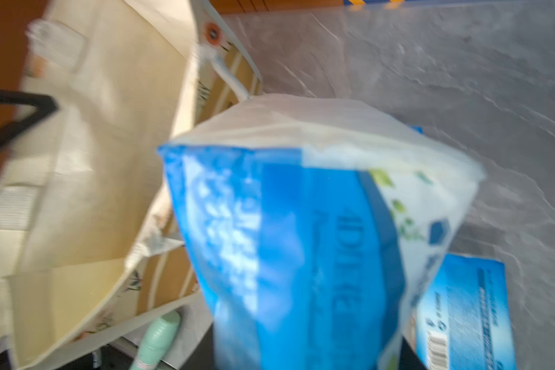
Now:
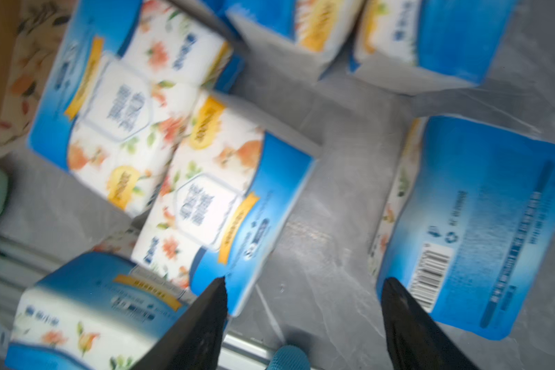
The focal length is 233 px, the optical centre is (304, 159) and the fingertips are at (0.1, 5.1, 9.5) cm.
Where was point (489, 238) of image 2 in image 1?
[465, 324]
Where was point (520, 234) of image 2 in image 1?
[484, 319]
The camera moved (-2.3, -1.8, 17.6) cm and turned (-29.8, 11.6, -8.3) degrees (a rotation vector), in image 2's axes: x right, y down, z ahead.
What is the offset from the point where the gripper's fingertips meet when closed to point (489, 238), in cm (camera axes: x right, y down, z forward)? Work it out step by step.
Match in image 1: (465, 324)
Lens distortion: small
With the camera's turn undone = (465, 324) rotated by (29.8, -11.6, 8.3) degrees = (370, 187)
Disparity in x = 370 − 489 = -119 px
Pixels from centre = 370 − 304 = 66 px
Depth = (focal length × move right − pixels from centre × move ahead) / disparity = (233 × (-2.3) − 66 × 17.6) / (-119) = (-535.9 − 1161.6) / (-119) = -1697.5 / (-119) = 14.3 cm
Right of the camera ≈ 11.4 cm
Down from the camera ≈ 4.5 cm
From the fingertips = (right, down, depth) − fingertips = (11.4, 4.5, 14.3) − (0.1, 5.1, 9.5) = (11.3, -0.6, 4.8) cm
Between the fingers? no
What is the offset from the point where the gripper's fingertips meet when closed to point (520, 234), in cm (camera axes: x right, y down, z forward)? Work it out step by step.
Match in image 1: (484, 319)
Lens distortion: small
With the camera's turn undone = (484, 319) rotated by (29.8, -11.6, 8.3) degrees = (384, 185)
Disparity in x = 384 − 520 = -136 px
Pixels from centre = 384 − 304 = 80 px
Depth = (focal length × move right − pixels from centre × move ahead) / disparity = (233 × (-2.3) − 80 × 17.6) / (-136) = (-535.9 − 1408) / (-136) = -1943.9 / (-136) = 14.3 cm
Right of the camera ≈ 13.3 cm
Down from the camera ≈ 4.3 cm
From the fingertips = (right, down, depth) − fingertips = (13.3, 4.3, 14.3) − (0.1, 5.1, 9.5) = (13.2, -0.8, 4.8) cm
Between the fingers? no
